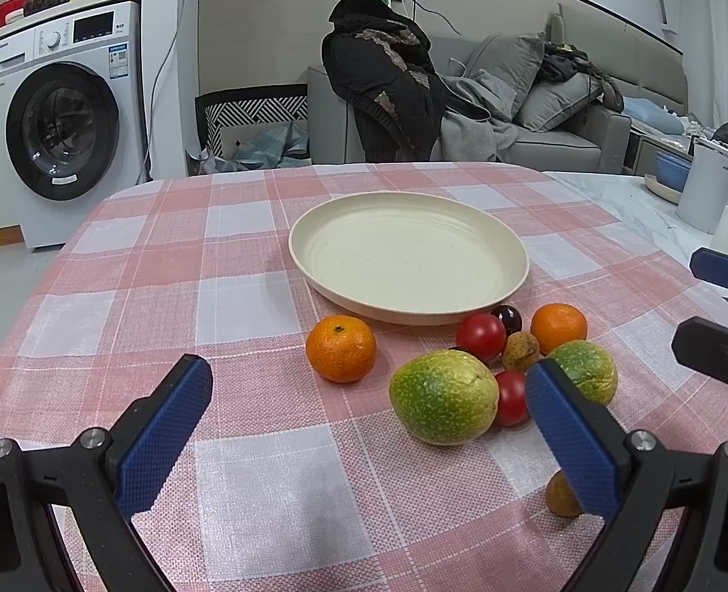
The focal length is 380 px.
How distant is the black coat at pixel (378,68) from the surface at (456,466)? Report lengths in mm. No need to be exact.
992 millimeters
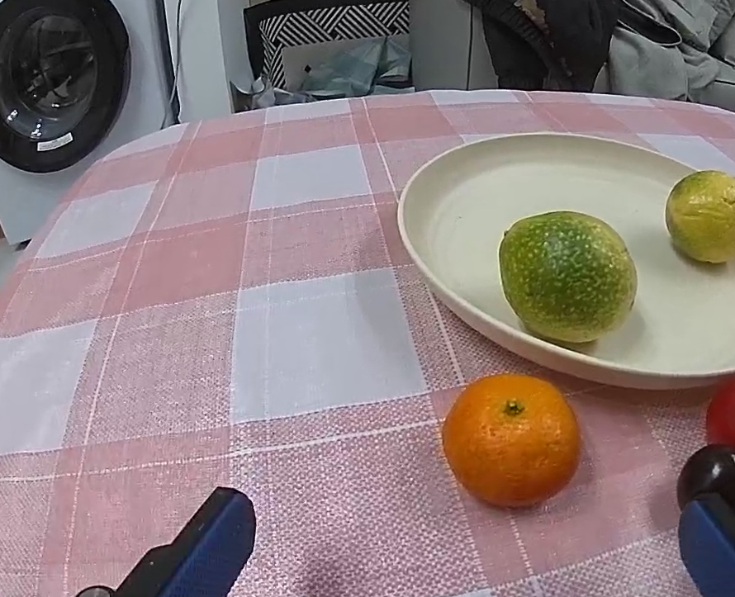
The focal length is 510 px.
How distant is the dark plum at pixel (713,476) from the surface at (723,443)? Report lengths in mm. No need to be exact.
18 millimeters
